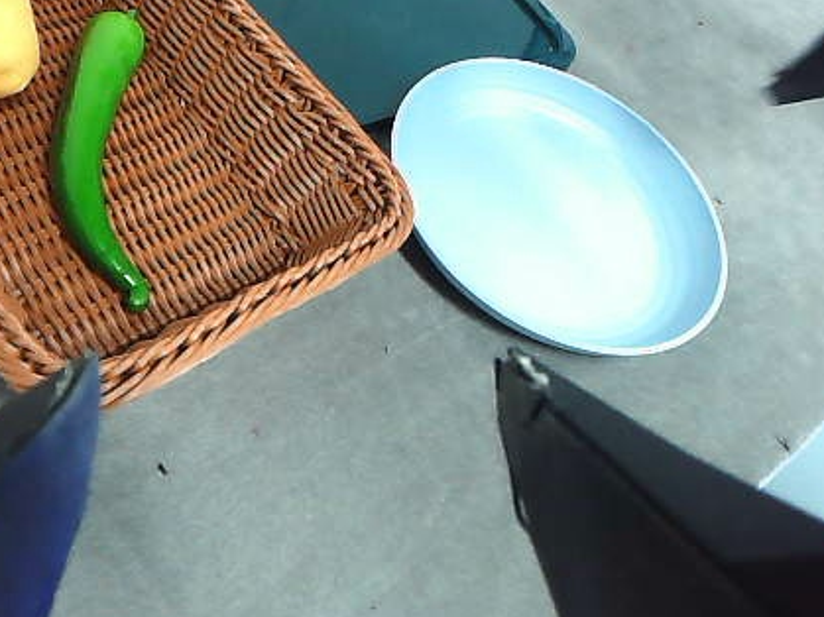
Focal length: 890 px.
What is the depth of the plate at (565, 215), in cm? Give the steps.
Physical size ≈ 19.6 cm
Edge pixels: (408, 97), (707, 321)
Size in pixels = √((707 − 408)² + (321 − 97)²) = 374 px
Distance = focal length × physical size ÷ size in pixels = 890 × 19.6 ÷ 374 = 46.6 cm
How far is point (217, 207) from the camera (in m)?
0.429
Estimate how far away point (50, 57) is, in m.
0.454
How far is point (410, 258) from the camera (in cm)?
46.3
